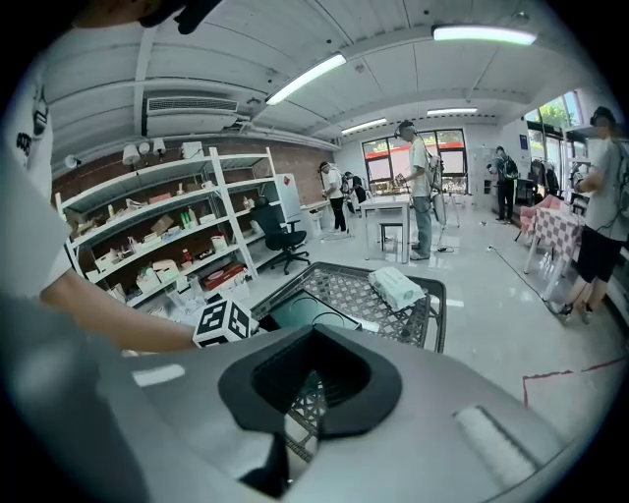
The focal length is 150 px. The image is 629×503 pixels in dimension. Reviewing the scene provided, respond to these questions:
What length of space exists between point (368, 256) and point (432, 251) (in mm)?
967

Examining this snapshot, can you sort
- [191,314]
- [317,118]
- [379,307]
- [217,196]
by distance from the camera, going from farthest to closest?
[317,118]
[217,196]
[191,314]
[379,307]

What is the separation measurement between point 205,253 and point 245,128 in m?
2.30

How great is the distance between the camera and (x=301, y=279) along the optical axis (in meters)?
0.72

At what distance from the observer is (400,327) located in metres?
0.36

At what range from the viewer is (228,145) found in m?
2.14

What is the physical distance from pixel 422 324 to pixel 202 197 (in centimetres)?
277.0

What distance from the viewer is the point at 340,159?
4881 millimetres

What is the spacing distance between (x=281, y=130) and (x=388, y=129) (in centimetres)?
338.1

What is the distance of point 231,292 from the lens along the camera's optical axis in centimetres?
164.8

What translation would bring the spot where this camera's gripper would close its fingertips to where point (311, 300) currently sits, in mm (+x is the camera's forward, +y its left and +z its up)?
(340, 5, -92)

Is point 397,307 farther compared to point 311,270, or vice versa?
point 311,270

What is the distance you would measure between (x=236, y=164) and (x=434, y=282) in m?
2.89

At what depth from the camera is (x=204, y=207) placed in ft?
6.64

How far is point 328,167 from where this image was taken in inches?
110.64

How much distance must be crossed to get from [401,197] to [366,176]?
3799mm

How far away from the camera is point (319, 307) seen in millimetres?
416

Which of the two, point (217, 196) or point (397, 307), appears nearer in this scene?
point (397, 307)

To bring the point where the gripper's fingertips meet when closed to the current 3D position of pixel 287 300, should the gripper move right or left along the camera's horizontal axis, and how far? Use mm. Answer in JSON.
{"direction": "left", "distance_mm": 83}

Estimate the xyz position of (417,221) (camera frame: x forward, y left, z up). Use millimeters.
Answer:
(1580, -1245, 390)

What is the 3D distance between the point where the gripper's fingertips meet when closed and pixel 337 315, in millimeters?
296

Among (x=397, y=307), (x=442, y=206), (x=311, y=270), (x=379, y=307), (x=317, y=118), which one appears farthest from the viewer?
(x=317, y=118)

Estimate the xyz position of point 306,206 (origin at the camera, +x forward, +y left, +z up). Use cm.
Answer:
(360.2, 22.2, 116.8)

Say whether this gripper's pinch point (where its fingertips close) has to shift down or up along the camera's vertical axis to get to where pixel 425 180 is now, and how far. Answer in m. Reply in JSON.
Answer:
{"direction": "up", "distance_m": 0.849}

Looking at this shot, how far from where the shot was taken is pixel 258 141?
261.0cm

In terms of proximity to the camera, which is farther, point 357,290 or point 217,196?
point 217,196

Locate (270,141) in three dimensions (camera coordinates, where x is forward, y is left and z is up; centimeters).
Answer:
(283.9, 100.7, 254.5)
